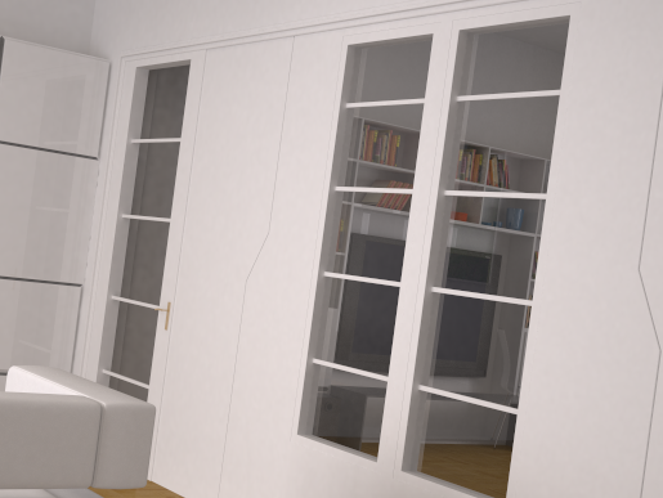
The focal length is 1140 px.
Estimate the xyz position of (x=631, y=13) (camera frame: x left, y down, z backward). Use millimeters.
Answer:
(-1044, -820, -4041)

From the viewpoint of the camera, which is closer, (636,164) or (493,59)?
(636,164)

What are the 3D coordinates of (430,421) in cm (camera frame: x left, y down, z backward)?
(-41, 71, -468)

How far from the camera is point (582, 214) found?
411 cm

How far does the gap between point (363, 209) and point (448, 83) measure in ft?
2.45

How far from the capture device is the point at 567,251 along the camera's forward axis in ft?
13.6

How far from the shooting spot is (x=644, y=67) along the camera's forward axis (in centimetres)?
397

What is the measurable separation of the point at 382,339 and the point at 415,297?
0.31 meters

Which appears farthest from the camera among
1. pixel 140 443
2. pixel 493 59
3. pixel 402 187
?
pixel 402 187

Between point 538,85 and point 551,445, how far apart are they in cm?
137

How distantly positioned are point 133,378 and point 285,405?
2.32 metres

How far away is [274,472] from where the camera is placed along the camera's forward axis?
544 cm

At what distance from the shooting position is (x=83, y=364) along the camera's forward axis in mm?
7217

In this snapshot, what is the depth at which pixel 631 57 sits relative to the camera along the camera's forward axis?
402 cm

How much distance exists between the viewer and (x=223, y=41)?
20.5 ft

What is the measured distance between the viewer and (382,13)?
5112 millimetres

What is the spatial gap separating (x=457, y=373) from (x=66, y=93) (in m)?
3.75

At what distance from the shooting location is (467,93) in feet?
15.5

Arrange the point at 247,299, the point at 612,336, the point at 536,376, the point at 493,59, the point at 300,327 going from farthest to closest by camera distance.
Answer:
1. the point at 247,299
2. the point at 300,327
3. the point at 493,59
4. the point at 536,376
5. the point at 612,336

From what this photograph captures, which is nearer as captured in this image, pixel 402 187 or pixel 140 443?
pixel 140 443

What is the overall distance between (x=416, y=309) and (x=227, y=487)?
164 cm

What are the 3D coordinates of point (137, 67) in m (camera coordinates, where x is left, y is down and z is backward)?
(1.21, -1.13, -7.11)

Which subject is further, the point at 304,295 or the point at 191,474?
the point at 191,474
